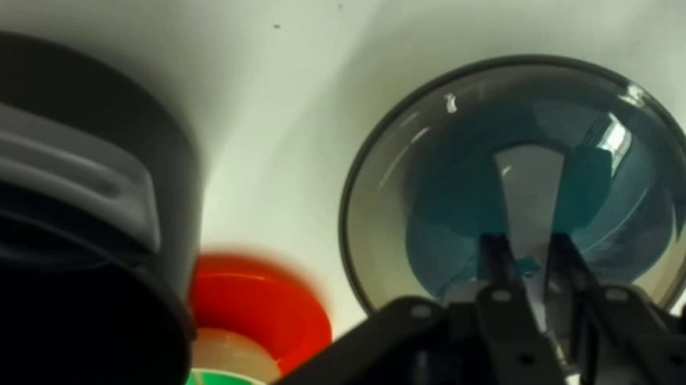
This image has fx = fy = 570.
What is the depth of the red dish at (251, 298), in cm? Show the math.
Physical size ≈ 3.6 cm
Edge pixels: (244, 335), (282, 268)
Size in pixels = √((282 - 244)² + (335 - 268)²) = 77 px
Distance = focal length · physical size / size in pixels = 570 · 3.6 / 77 = 26.6 cm
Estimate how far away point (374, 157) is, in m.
0.18
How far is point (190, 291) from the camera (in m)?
0.15
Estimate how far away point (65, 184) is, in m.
0.12
